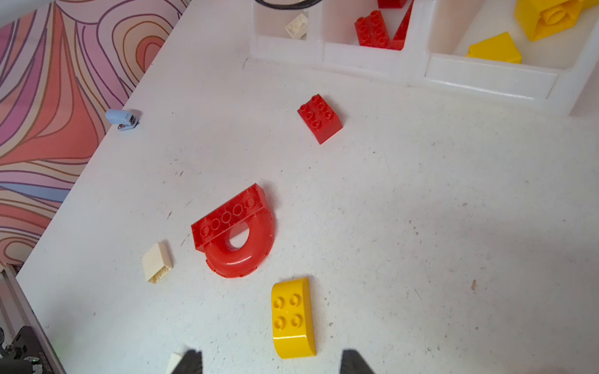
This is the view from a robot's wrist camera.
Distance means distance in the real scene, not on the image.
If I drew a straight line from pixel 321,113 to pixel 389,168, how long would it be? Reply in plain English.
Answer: 10.1 centimetres or so.
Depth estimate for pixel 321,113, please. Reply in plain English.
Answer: 35.4 centimetres or so.
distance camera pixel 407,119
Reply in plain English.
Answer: It's 32.6 centimetres away.
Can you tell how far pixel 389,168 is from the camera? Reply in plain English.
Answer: Somewhere near 31.0 centimetres.
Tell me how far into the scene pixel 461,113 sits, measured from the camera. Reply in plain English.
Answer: I'd say 30.6 centimetres.
